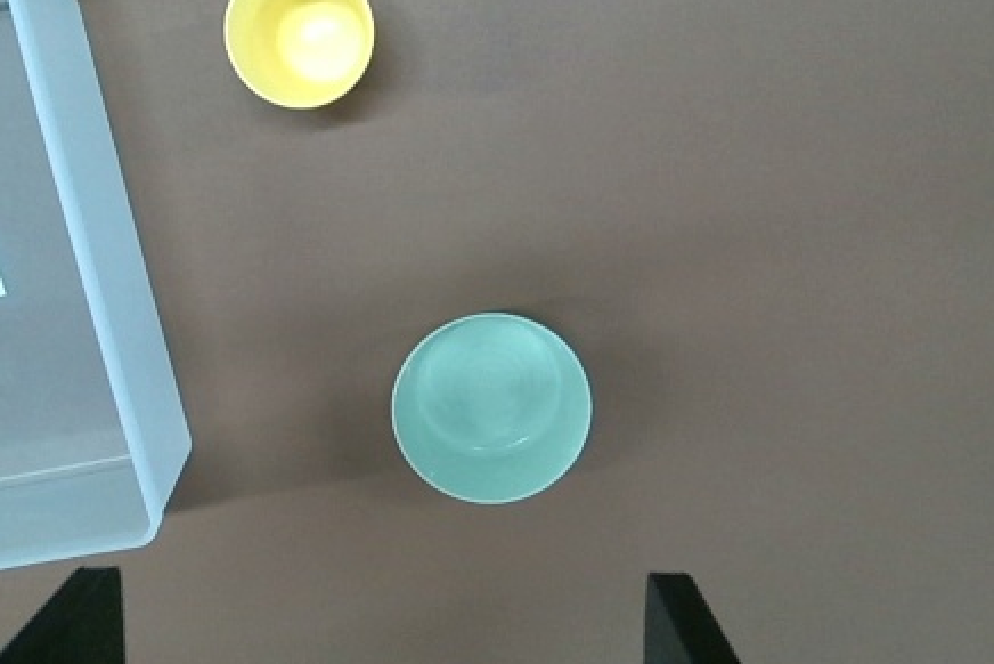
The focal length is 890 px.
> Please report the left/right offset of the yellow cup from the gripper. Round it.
With respect to the gripper tips, the lateral displacement of the yellow cup is 8cm left.
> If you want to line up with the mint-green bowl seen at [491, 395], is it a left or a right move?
To grasp the mint-green bowl, the jaws have to slide right.
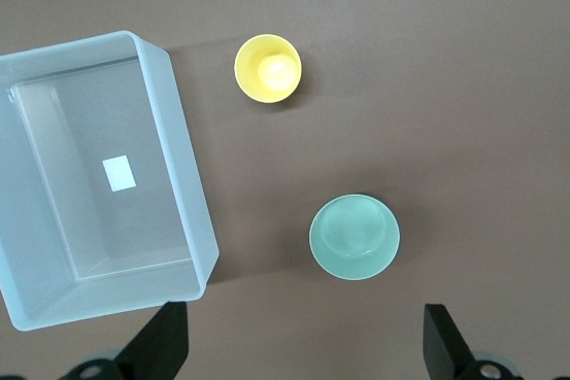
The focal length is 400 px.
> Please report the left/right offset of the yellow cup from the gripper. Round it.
With respect to the gripper tips, the lateral displacement of the yellow cup is 8cm left.
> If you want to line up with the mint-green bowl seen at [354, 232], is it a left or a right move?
To grasp the mint-green bowl, the jaws have to slide right.
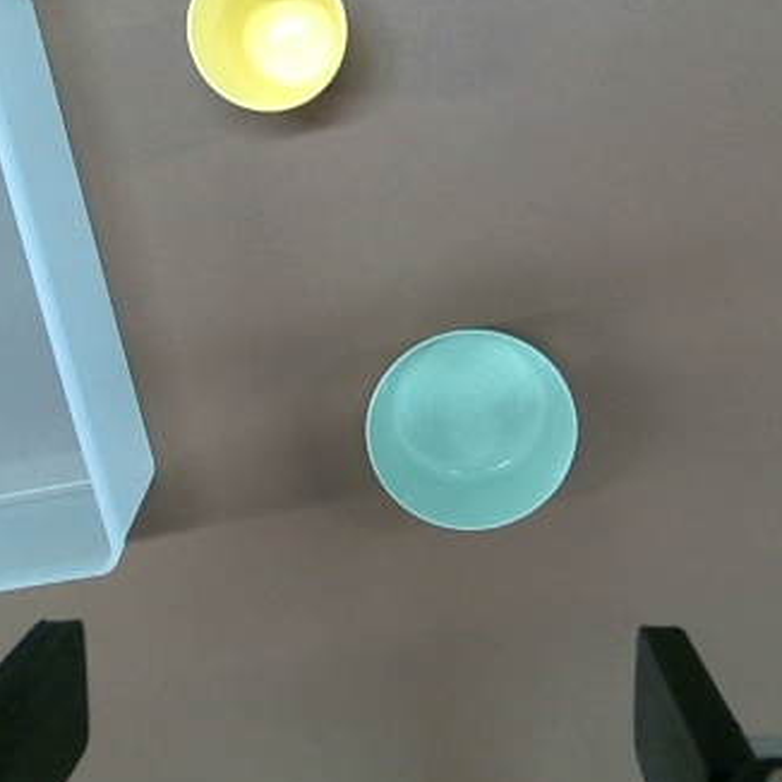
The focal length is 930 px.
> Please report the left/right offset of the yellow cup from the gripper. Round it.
With respect to the gripper tips, the lateral displacement of the yellow cup is 8cm left.
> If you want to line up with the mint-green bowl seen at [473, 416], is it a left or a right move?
To grasp the mint-green bowl, the jaws have to slide right.
